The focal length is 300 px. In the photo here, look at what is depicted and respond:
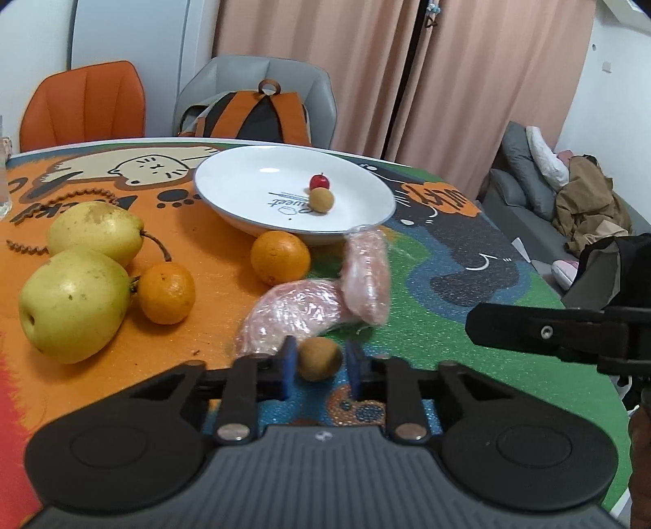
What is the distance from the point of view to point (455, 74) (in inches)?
52.54

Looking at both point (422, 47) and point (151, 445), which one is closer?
point (151, 445)

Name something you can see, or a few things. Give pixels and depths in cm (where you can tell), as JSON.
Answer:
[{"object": "small brown fruit", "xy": [318, 358], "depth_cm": 15.1}, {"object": "similar brown fruit", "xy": [322, 200], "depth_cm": 30.9}, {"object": "table mat", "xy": [427, 309], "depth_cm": 24.5}, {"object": "white plate", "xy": [228, 200]}]

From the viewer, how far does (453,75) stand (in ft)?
4.385

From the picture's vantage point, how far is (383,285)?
0.672 feet

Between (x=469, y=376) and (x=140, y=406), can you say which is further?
(x=469, y=376)

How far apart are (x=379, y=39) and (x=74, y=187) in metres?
1.546

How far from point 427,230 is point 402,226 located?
0.038 m

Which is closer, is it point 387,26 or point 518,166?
point 387,26

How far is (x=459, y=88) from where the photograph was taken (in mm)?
1399

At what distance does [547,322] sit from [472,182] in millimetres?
2151

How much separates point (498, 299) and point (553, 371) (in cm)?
9.8

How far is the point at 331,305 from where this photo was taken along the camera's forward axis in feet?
0.659

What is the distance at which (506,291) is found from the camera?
293 mm

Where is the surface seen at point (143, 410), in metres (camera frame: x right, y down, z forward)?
(-0.045, 0.035, 0.060)

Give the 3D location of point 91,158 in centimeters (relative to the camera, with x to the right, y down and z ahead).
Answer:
(-37.5, -18.3, 36.0)

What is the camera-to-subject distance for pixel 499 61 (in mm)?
1287

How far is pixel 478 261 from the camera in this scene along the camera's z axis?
1.081 feet
